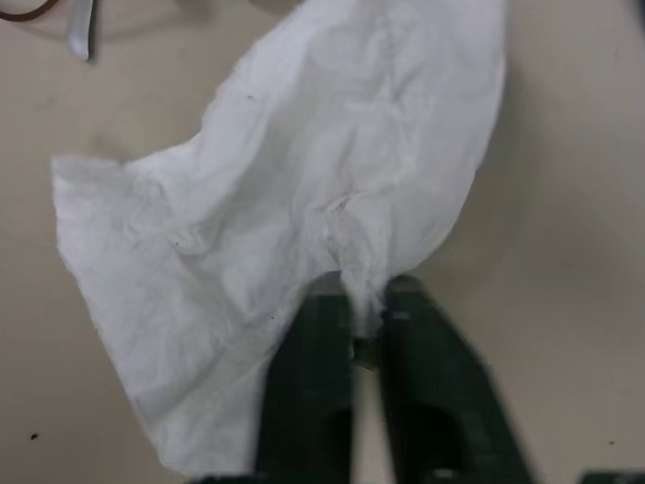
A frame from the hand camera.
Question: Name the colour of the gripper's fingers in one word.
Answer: Black

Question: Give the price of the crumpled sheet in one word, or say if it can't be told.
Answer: Unknown

Question: Could you work out the distance between the point at (431, 95) and the crumpled white tissue seen at (321, 163)? Answer in a sentence.
Answer: Taking depth into account, the point at (431, 95) and the crumpled white tissue seen at (321, 163) are 29mm apart.

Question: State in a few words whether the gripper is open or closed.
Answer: Closed on the item it's holding

Question: How far does the point at (338, 8) lie from the point of view of this shot? Answer in a sentence.
Answer: The camera sees the point at (338, 8) at a depth of 100mm.

Question: How far away does the crumpled white tissue seen at (321, 163) sit from the point where this was shot? Answer in a sentence.
Answer: The camera sees the crumpled white tissue seen at (321, 163) at a depth of 102mm.

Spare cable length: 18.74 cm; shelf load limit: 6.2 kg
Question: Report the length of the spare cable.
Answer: The spare cable is 18.74 cm long.

